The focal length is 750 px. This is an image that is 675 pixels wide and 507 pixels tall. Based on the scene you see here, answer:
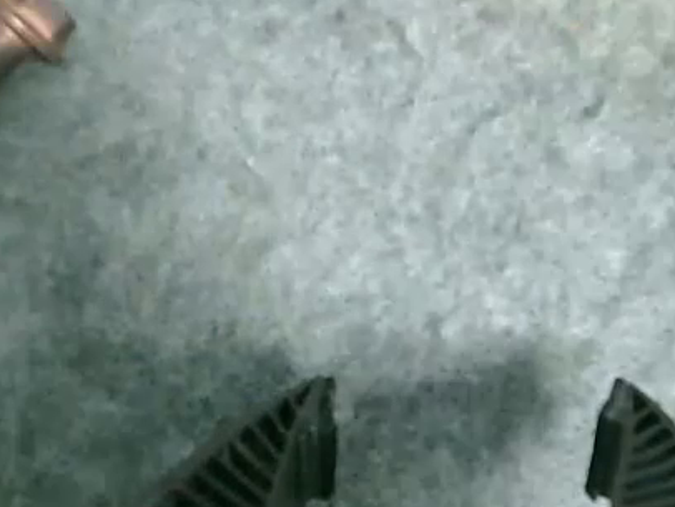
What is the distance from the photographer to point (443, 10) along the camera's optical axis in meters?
0.152

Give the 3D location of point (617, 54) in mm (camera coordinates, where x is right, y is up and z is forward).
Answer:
(55, 39, 145)

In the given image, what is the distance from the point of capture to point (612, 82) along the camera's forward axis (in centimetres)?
14.4

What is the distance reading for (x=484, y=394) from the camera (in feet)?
0.446

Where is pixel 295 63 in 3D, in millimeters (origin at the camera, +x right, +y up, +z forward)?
(-9, 38, 154)

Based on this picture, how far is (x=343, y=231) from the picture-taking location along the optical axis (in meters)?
0.145

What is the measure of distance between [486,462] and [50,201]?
9.9 centimetres

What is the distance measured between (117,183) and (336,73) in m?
0.049

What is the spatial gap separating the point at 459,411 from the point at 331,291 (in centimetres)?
3.3

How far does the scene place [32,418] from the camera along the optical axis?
146 mm

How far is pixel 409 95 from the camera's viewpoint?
14.9 centimetres

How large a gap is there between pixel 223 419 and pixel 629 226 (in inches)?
3.32

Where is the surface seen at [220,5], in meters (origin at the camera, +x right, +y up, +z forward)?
(-0.024, 0.051, 0.158)

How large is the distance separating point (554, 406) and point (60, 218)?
102mm

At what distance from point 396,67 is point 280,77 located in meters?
0.024

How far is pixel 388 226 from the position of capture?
0.474 feet

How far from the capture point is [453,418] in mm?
136

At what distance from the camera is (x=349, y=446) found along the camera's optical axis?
13.7cm
